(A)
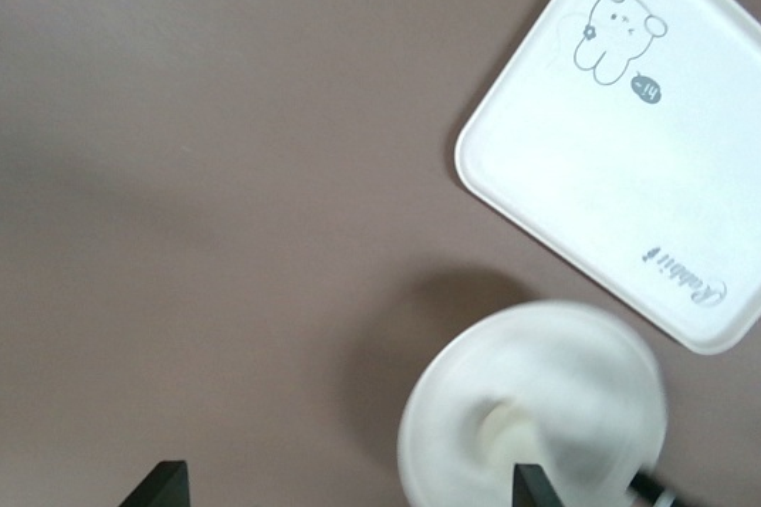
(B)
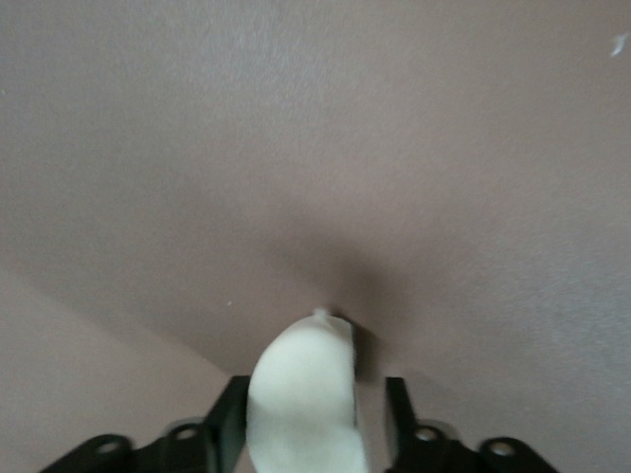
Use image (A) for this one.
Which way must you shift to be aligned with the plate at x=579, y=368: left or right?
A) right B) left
A) right
